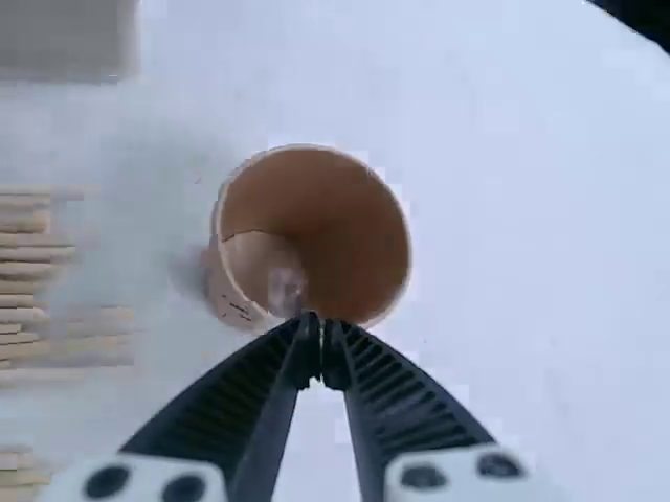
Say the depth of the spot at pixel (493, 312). Its depth is about 31 cm.
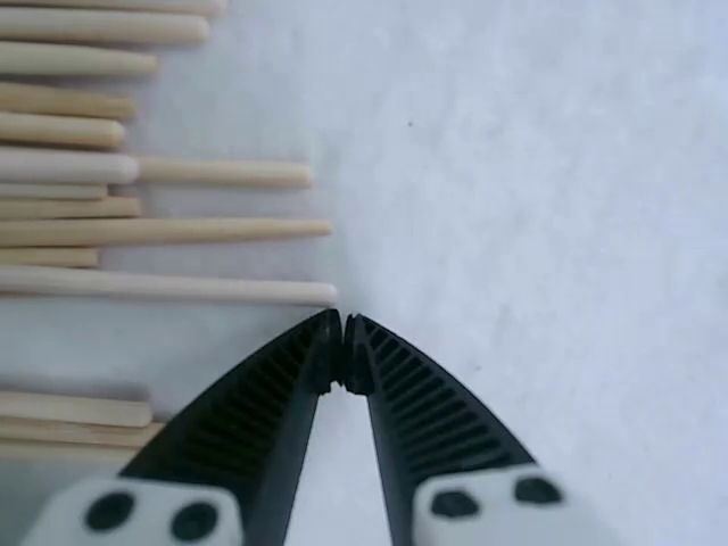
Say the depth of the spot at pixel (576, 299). Its depth is about 14 cm.
